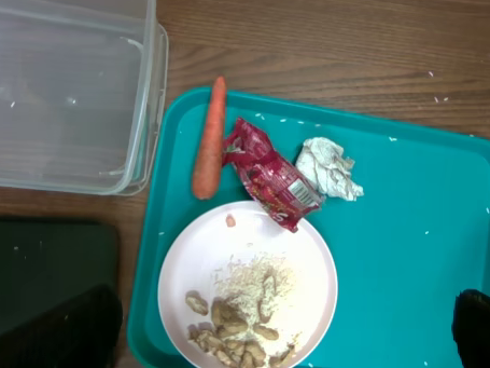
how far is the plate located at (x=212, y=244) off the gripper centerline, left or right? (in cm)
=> left 8.1
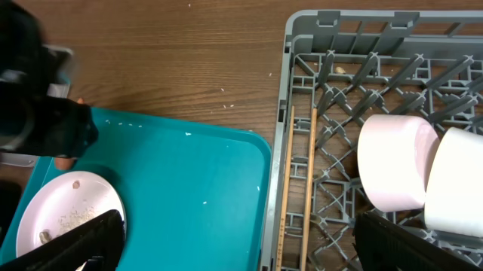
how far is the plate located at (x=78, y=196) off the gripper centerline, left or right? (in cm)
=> left 27.6
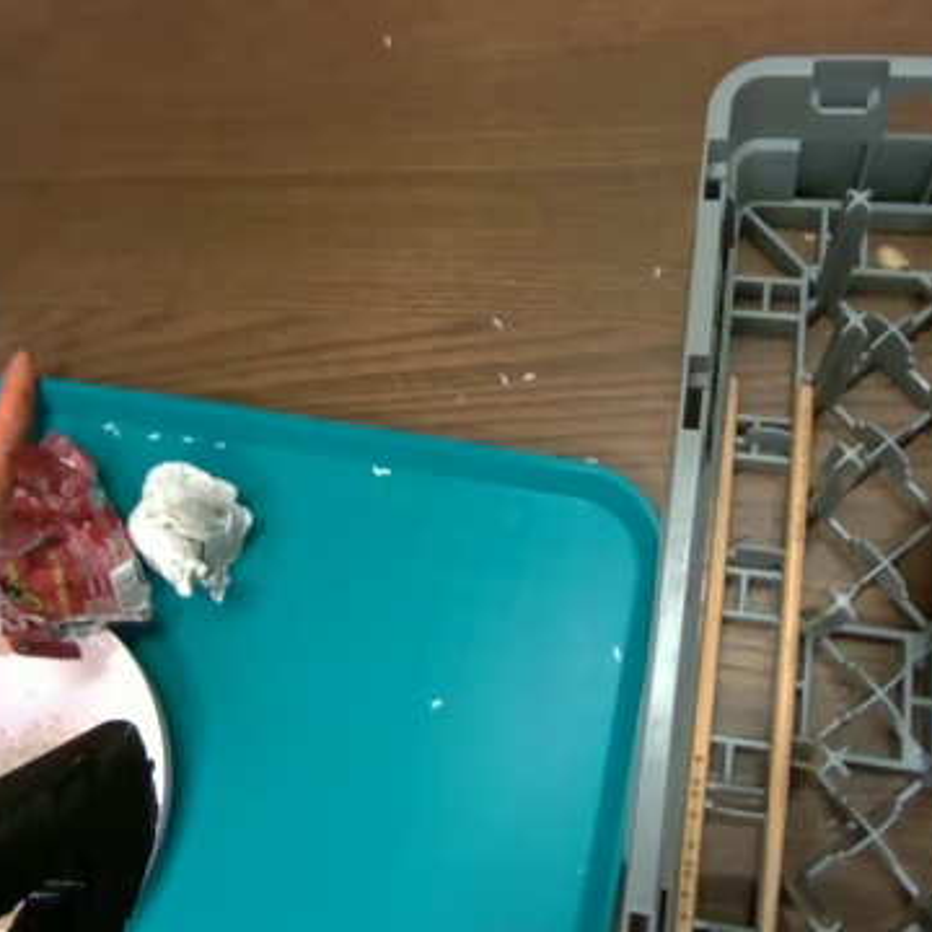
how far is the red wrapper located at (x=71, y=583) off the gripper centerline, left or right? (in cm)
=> left 23.5
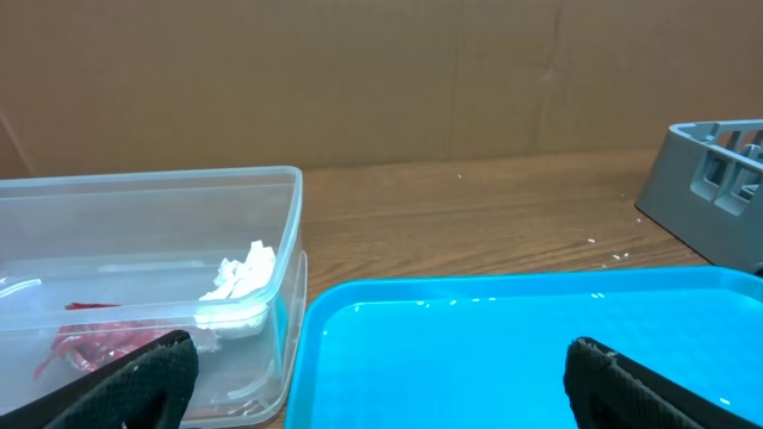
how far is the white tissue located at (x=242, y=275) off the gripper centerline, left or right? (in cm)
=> left 11.1
